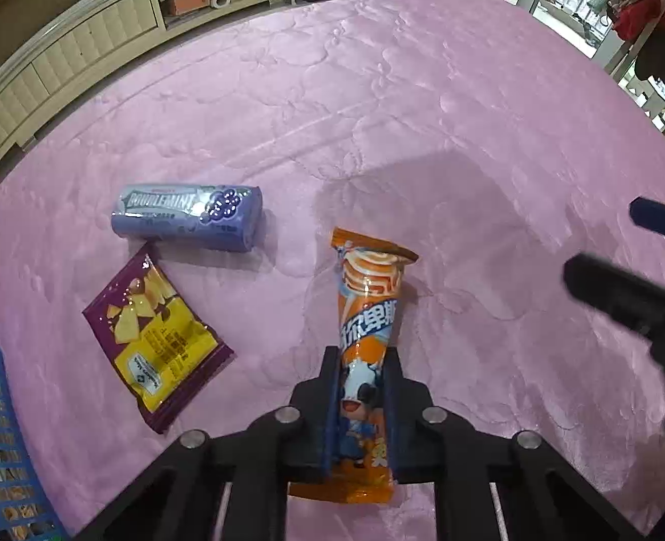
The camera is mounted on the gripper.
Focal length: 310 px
**Question:** How far back from the lens is the blue gum roll seen at (187, 217)?
1: 261mm 2: 132mm
**Answer:** 2

**Question:** For this image, determine the depth of the orange snack packet seen at (368, 303).
1: 114mm 2: 56mm 3: 471mm 4: 232mm
**Answer:** 1

**Question:** Tell me the distance between the camera and point (385, 60).
1: 81mm 2: 209mm 3: 130mm
**Answer:** 2

**Question:** Are the camera and the purple-yellow chip bag seen at (157, 334) separated by more than 210mm?
1: Yes 2: No
**Answer:** 2

**Question:** For this photo, is point (598, 222) or point (485, 55) closer to the camera?
1: point (598, 222) 2: point (485, 55)
**Answer:** 1

**Question:** In this picture, how far from the camera is point (569, 190)?
1: 108mm 2: 168mm
**Answer:** 2

**Question:** From the viewpoint of this shot, is point (509, 235) under 300mm away?
1: No 2: Yes
**Answer:** 2

